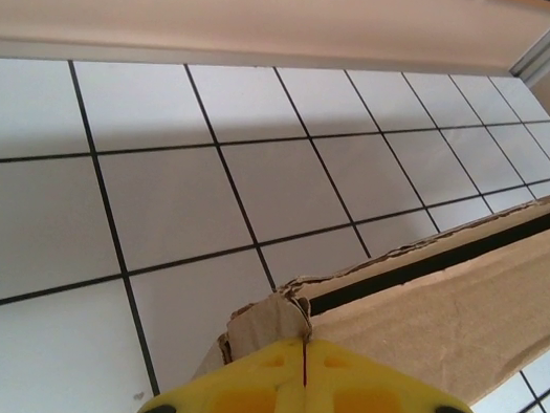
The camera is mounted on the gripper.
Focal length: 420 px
Euclidean distance pixel column 148, row 50 to pixel column 497, row 266 (centimetres):
35.3
camera depth of pixel column 497, row 266 (centimetres):
16.7
front-most of pixel column 115, row 220, pixel column 71, row 357:
pixel column 71, row 357
pixel column 510, row 171 observed depth (centimetres):
52.6
Euclidean distance pixel column 510, row 171 to pixel column 71, row 357 (centimetres):
52.9
point-to-point distance pixel column 370, row 166–pixel column 115, row 220 (centimetres):
25.4
